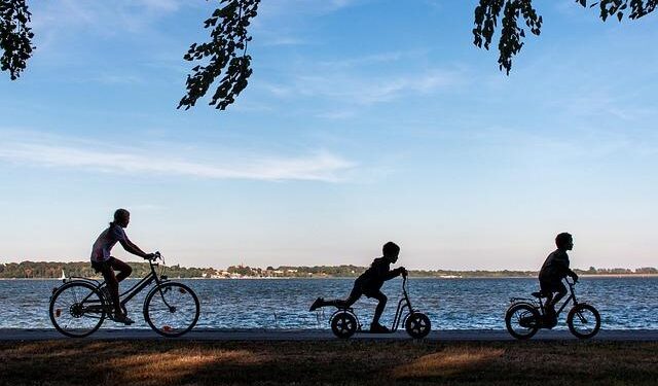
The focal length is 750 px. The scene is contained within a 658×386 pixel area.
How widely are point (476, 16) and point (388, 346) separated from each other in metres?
4.82

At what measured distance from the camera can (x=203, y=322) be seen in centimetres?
3456

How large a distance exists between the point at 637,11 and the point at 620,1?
59cm

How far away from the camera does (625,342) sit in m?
11.7

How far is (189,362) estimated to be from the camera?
30.9ft

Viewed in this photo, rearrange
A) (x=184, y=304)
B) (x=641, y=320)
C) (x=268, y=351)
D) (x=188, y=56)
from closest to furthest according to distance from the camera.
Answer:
(x=188, y=56)
(x=268, y=351)
(x=184, y=304)
(x=641, y=320)

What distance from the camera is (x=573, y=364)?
9.46 metres

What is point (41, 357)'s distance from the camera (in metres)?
9.90

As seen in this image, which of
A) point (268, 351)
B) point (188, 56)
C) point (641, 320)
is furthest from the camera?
point (641, 320)

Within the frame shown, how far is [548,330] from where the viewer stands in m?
15.9

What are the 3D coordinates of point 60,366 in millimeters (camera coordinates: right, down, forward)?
(-3357, 2169, 9352)

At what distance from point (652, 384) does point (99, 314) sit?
8.21 meters

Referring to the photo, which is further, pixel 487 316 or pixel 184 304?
pixel 487 316

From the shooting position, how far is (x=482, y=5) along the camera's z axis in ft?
29.3

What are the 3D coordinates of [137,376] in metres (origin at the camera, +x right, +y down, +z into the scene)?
(-2.27, 2.17, 8.87)

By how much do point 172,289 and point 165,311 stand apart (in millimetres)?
494

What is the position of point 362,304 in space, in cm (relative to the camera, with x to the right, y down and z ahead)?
(257, 855, 5766)

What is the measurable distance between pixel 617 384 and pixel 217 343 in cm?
565

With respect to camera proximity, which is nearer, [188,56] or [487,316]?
[188,56]

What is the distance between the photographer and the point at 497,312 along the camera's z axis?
142ft

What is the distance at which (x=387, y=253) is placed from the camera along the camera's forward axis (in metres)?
12.5

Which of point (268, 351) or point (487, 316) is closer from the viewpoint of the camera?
point (268, 351)

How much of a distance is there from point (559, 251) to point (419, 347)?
347cm
